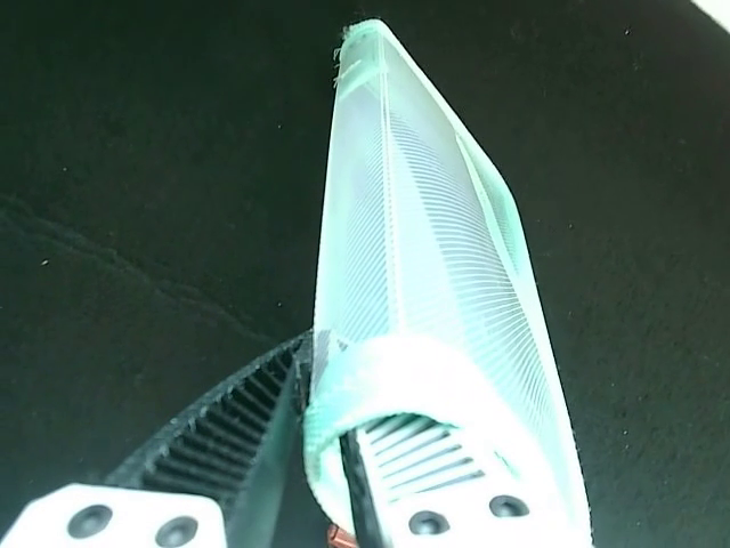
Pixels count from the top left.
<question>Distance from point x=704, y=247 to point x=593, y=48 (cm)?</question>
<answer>12.7 cm</answer>
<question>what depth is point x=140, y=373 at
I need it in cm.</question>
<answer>23.4 cm</answer>
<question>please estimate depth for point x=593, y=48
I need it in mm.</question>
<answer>261 mm</answer>
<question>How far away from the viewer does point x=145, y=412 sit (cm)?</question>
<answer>23.7 cm</answer>
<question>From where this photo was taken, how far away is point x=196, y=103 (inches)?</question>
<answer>9.0 in</answer>
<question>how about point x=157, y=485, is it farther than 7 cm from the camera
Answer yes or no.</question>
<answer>yes</answer>
